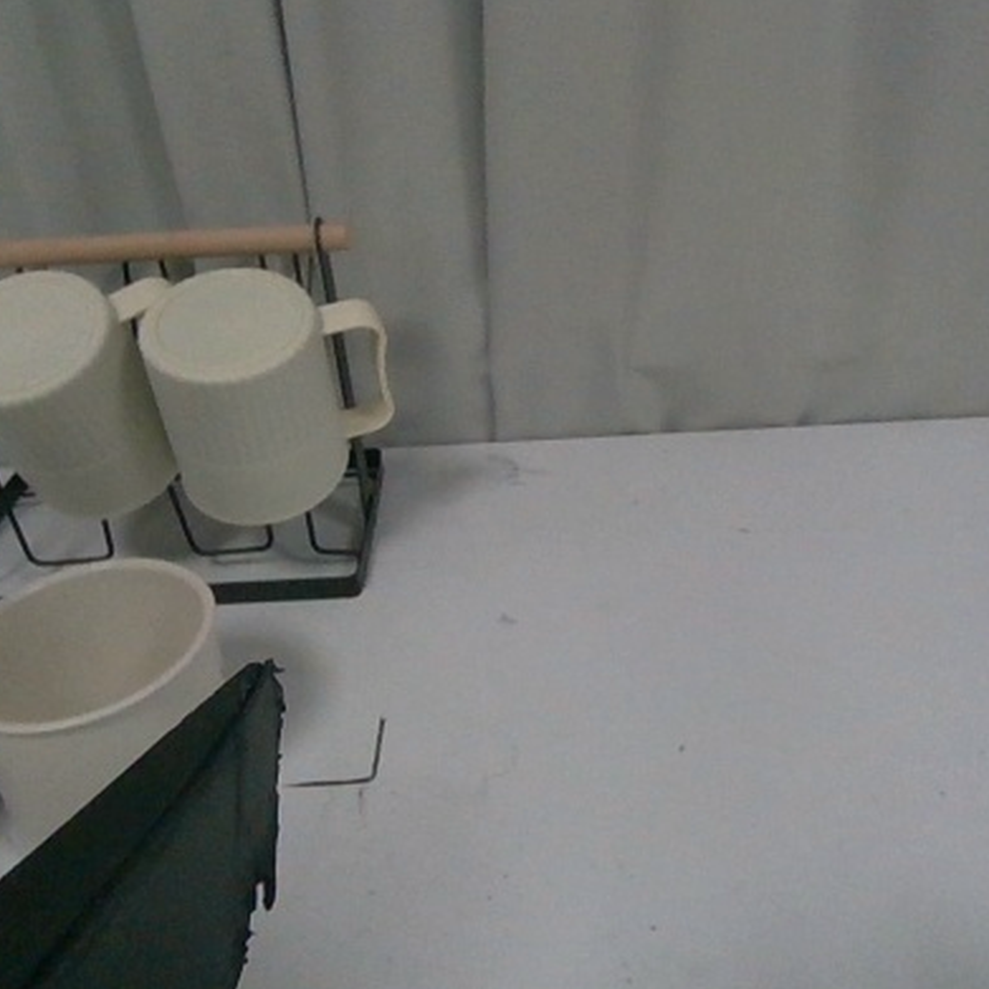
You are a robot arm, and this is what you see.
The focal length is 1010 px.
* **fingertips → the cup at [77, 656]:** 15 inches
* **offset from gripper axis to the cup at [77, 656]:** left: 8 inches / down: 8 inches
